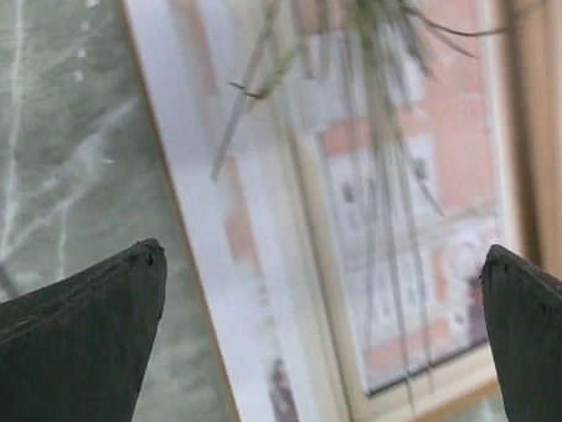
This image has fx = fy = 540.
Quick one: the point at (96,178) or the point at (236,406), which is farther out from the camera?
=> the point at (236,406)
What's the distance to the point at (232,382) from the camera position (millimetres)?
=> 271 millimeters
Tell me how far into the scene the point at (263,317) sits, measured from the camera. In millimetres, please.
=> 267 millimeters
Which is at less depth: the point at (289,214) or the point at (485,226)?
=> the point at (289,214)
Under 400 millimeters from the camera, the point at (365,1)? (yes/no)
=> yes
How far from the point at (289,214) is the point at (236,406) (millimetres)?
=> 101 millimeters
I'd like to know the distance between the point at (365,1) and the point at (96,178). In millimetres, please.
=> 142 millimeters
